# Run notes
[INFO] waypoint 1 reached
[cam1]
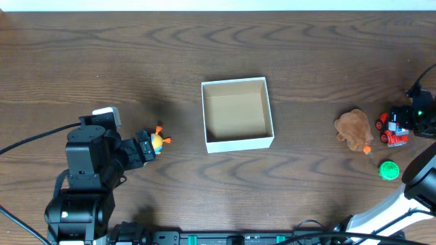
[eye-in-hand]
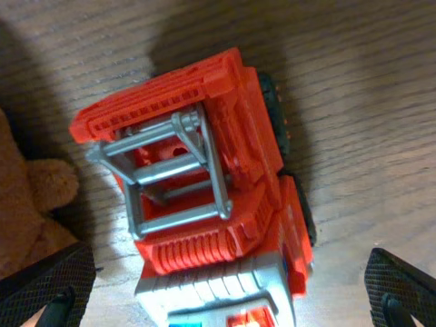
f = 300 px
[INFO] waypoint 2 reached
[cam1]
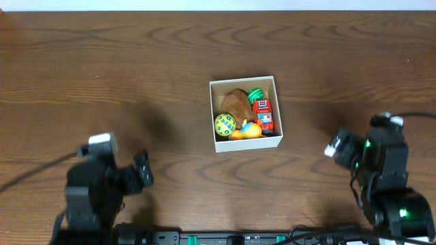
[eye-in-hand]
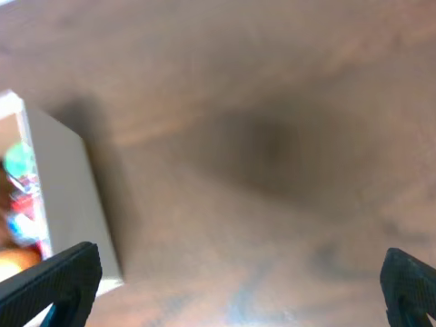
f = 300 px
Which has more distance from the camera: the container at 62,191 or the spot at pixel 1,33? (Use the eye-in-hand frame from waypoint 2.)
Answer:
the spot at pixel 1,33
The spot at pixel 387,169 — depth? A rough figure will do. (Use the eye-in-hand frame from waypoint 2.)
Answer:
0.30m
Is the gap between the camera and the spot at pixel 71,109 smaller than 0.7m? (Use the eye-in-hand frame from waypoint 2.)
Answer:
yes
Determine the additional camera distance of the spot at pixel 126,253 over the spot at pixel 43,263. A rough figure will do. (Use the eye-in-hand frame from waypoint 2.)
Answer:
0.24m
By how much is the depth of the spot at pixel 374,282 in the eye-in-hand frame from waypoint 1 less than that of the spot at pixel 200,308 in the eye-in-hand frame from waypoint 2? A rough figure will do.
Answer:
0.20m
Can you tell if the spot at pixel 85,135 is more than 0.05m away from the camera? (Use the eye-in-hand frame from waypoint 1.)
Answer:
yes
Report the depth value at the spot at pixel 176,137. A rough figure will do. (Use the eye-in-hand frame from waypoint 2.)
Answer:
0.36m
